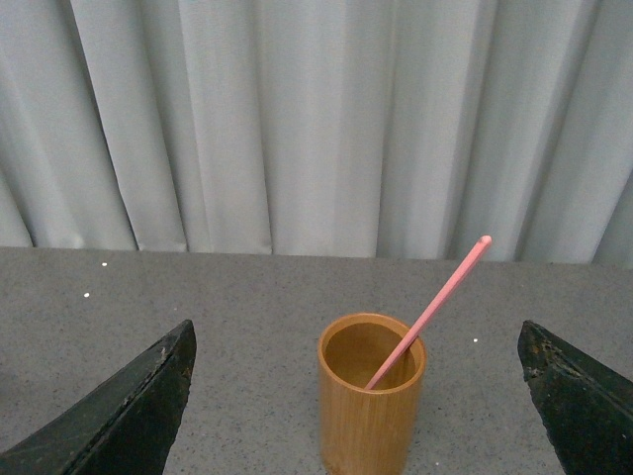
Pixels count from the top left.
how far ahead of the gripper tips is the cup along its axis 0.104 m
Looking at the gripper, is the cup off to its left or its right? Right
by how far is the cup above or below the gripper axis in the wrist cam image Down by 0.188 m
